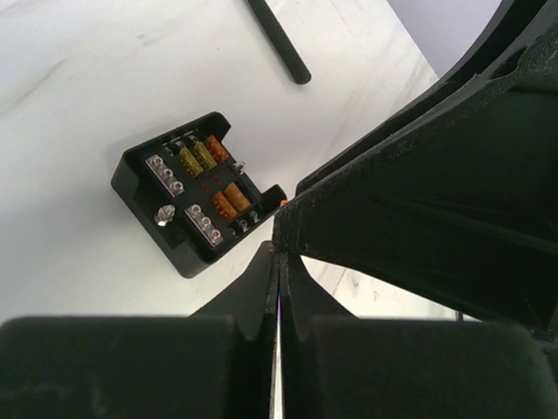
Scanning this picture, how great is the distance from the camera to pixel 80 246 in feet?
0.747

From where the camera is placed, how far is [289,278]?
0.104m

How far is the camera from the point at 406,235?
4.49 inches

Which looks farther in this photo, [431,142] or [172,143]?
[172,143]

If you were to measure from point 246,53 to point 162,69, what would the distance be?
101mm

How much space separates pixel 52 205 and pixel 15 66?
10.0cm

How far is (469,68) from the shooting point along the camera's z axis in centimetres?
12.9

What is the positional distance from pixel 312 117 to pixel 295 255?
0.296 metres

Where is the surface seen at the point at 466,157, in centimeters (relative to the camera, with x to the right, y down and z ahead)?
(4.9, -1.3, 10.1)

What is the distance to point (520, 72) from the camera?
0.086m

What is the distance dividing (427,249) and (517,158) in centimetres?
3.3

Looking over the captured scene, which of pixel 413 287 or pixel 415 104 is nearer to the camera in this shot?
pixel 413 287

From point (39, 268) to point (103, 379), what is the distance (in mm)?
214

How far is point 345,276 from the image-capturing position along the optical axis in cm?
33.3

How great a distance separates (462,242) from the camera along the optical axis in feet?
0.353

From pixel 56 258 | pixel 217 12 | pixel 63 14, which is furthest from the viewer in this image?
pixel 217 12

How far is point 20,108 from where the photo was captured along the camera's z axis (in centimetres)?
24.0

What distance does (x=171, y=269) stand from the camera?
252 millimetres

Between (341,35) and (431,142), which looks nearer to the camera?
(431,142)

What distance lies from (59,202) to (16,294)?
0.056 meters

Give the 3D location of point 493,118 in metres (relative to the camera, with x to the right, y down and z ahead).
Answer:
(0.053, -0.022, 0.095)

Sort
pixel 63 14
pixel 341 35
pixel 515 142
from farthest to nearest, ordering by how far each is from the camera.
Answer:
pixel 341 35
pixel 63 14
pixel 515 142

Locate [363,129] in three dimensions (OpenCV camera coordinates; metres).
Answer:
(0.095, -0.090, 0.442)
